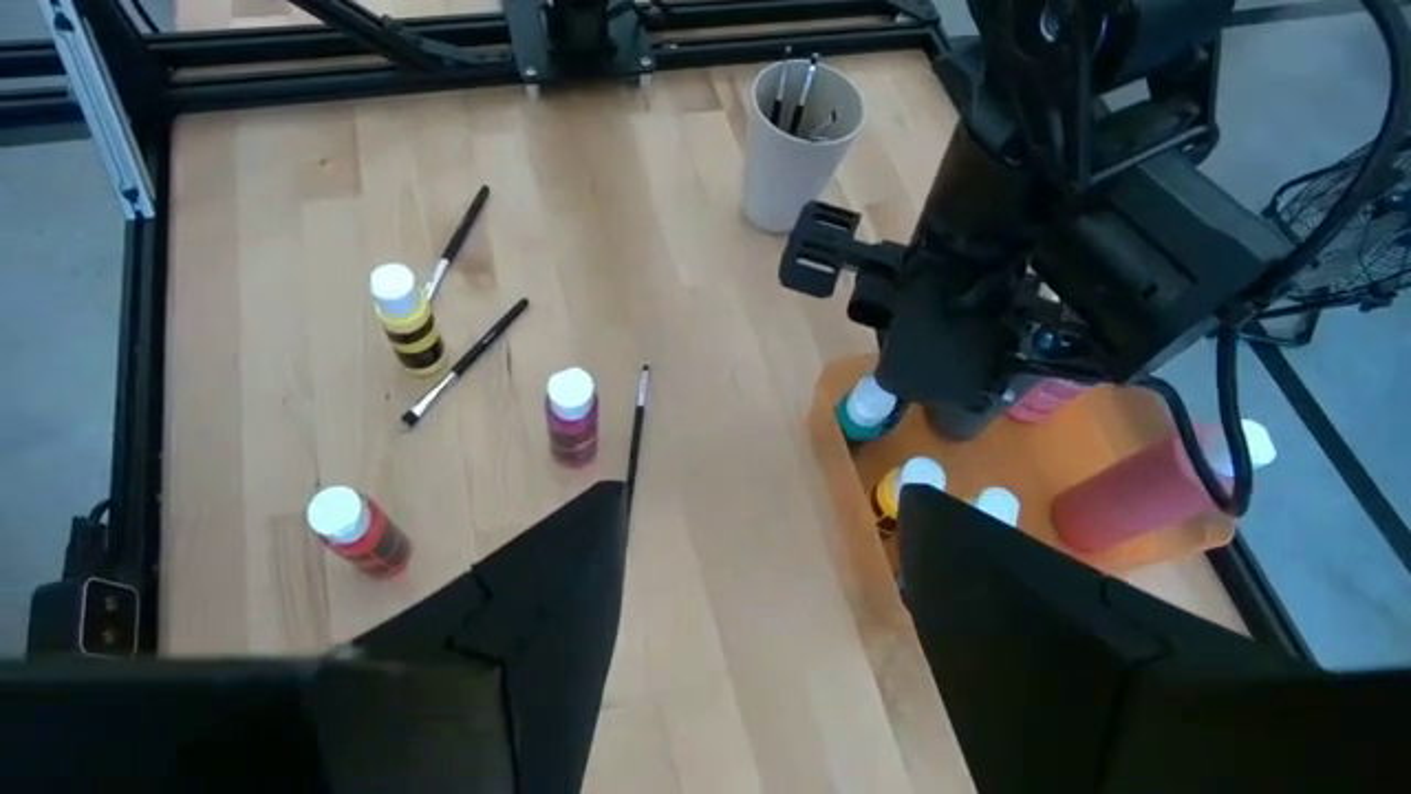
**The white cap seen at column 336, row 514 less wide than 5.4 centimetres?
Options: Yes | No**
Yes

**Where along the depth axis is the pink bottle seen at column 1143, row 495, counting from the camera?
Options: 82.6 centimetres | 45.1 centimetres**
45.1 centimetres

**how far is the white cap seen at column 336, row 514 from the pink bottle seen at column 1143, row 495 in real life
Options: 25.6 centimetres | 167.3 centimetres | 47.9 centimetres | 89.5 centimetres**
47.9 centimetres

